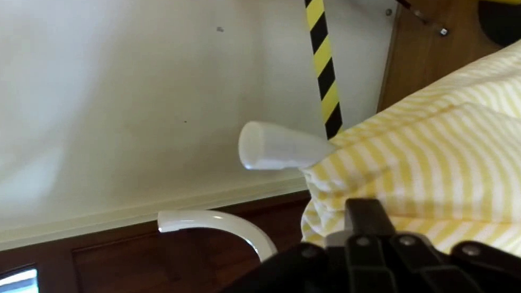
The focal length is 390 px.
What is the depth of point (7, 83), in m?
1.15
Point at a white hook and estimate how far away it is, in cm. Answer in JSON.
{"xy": [282, 147], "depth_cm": 15.1}
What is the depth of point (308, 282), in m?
0.11
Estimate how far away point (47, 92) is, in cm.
121.3
